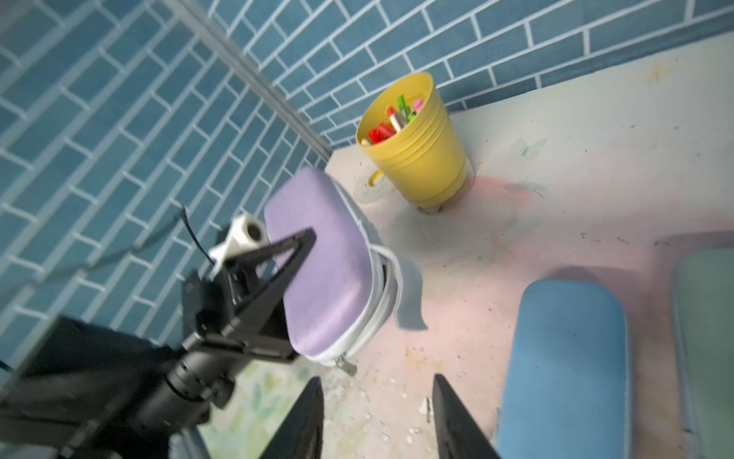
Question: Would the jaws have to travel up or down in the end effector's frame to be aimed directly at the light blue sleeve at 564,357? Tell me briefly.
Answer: The gripper should go down.

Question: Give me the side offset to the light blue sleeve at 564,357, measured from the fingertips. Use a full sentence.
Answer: Seen from the wrist camera, the light blue sleeve at 564,357 is offset from the fingertips by 15.7 centimetres right.

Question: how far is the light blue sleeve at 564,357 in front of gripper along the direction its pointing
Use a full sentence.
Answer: Along the gripper's pointing direction, the light blue sleeve at 564,357 lies ahead of the fingertips by 8.6 centimetres.

